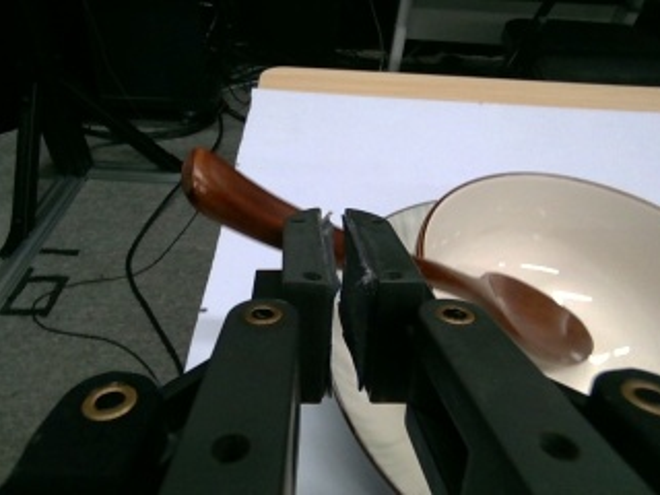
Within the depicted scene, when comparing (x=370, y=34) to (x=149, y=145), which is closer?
(x=149, y=145)

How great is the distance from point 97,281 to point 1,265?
0.778 feet

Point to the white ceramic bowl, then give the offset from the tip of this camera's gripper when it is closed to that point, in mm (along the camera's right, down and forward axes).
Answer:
[611, 271], offset (111, 8, 76)

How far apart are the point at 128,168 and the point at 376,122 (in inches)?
47.52

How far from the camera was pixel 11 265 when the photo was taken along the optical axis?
40.15 inches

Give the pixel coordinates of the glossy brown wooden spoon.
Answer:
(446, 281)

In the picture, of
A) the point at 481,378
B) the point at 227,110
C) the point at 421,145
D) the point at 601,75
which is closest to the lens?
the point at 481,378

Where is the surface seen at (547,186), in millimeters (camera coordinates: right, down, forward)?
(87, -25, 186)

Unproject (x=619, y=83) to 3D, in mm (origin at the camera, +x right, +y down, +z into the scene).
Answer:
(636, -361, 1018)

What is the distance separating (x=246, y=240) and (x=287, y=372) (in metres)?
0.192

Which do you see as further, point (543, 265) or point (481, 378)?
point (543, 265)

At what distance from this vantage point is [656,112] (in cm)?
44.8

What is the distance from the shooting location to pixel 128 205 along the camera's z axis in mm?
1237

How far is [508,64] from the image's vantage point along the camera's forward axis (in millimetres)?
1157

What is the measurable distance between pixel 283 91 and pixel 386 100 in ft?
0.285

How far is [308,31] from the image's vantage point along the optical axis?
4.997 feet

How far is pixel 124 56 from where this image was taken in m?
1.296

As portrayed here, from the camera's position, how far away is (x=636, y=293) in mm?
183

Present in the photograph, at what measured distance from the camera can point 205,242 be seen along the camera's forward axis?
116.3 cm
